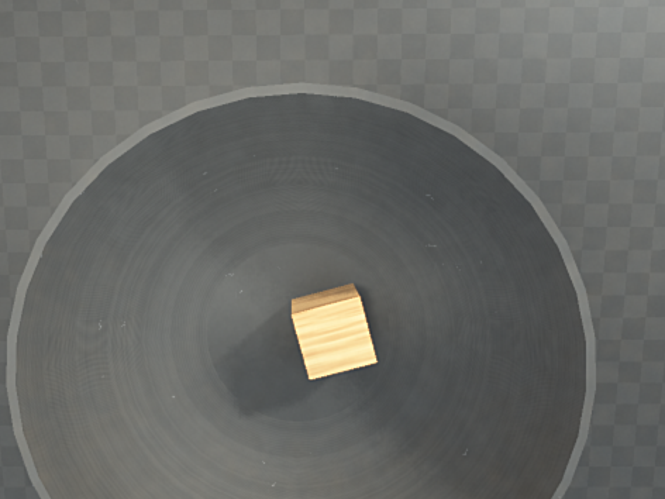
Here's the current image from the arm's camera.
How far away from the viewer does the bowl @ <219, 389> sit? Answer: Its depth is about 26 centimeters.
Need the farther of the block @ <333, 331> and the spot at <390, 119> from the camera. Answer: It's the block @ <333, 331>.
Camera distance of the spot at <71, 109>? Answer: 24 centimeters, roughly.
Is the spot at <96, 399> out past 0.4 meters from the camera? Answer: Nope.
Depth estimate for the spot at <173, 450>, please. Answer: 24 centimeters.
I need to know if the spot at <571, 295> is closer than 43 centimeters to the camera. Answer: Yep.
